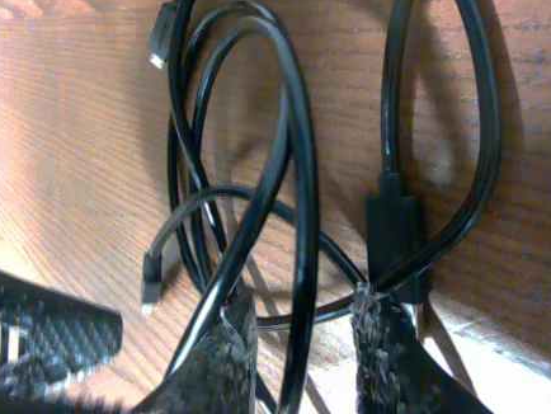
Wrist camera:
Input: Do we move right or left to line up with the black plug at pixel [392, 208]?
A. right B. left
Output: A
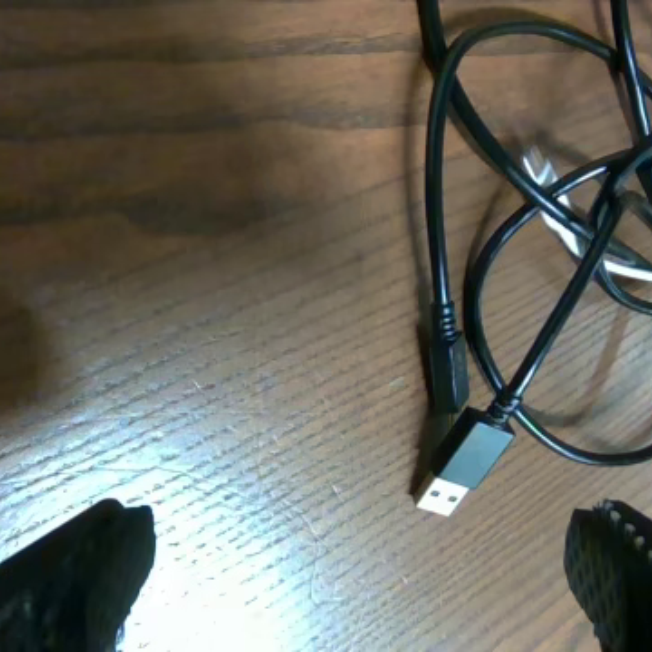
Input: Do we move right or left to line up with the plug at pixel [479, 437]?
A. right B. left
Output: A
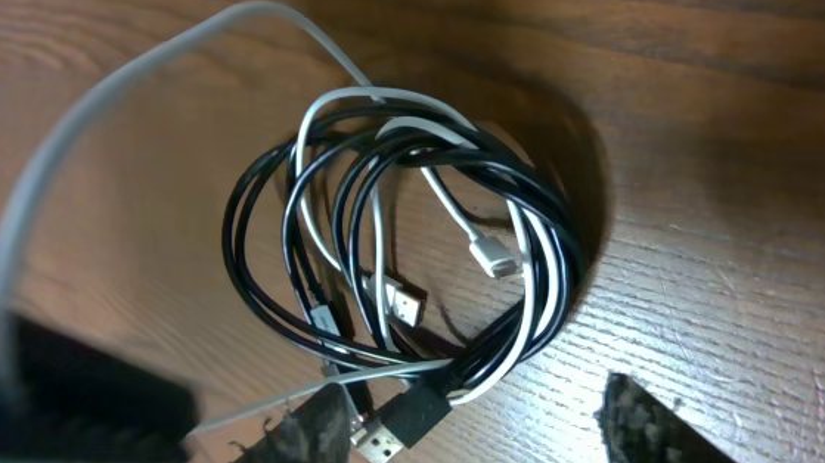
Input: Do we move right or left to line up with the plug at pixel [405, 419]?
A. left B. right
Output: A
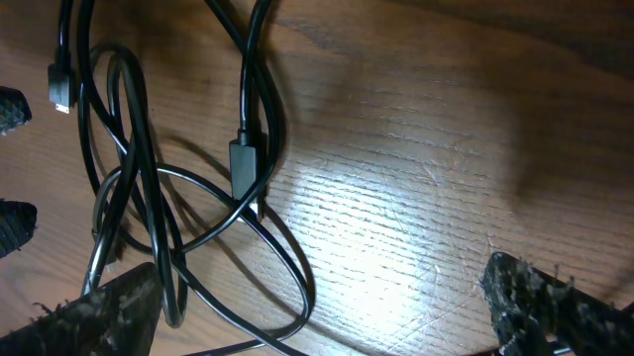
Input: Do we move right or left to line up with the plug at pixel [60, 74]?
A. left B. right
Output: A
